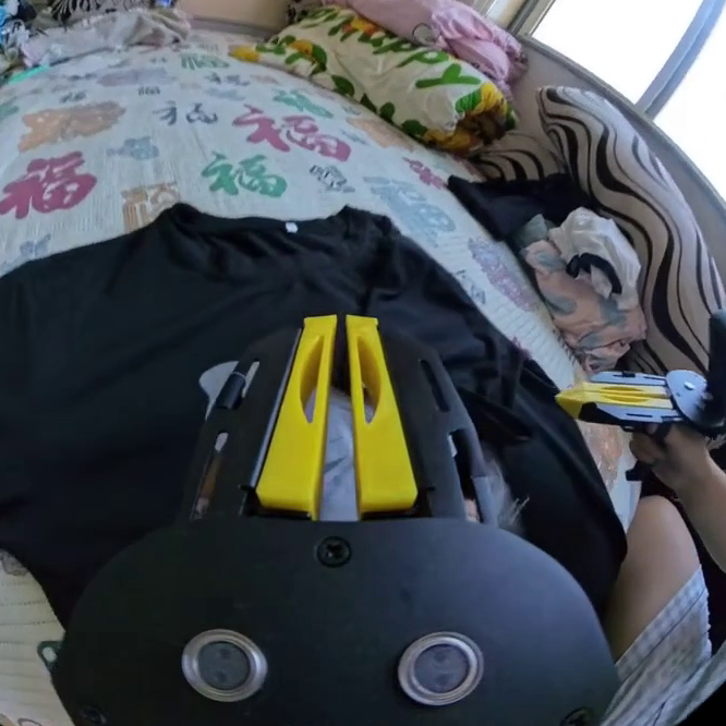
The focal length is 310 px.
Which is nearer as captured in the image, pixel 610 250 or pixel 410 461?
pixel 410 461

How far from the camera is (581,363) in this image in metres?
0.512

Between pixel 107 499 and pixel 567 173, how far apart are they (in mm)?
1015

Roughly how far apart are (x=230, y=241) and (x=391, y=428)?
0.270 meters

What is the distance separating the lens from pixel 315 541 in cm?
5.3

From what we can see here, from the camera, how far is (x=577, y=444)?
360 mm

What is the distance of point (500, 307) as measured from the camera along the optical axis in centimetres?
44.5

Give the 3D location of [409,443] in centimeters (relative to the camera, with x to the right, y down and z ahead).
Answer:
(1.2, 2.1, 7.8)

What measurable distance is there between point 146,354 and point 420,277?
29.9 cm

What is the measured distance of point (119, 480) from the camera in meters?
0.152

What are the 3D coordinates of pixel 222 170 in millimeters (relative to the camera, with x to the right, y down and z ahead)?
(-182, -245, 319)

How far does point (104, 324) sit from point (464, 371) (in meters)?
0.346

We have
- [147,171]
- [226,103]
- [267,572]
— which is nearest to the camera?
[267,572]

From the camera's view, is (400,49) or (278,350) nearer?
(278,350)

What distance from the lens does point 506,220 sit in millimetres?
575

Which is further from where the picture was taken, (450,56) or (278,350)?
(450,56)

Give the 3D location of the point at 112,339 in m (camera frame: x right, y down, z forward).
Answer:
(-0.188, -0.011, 0.184)

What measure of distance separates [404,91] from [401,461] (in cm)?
101.7

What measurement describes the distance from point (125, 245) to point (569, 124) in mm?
1047

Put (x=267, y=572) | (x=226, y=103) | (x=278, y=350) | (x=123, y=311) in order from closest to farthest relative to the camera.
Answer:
(x=267, y=572) → (x=278, y=350) → (x=123, y=311) → (x=226, y=103)

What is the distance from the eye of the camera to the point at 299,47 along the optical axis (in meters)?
0.687

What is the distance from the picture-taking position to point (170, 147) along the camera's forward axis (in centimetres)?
30.3

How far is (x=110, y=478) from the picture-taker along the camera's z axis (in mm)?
149
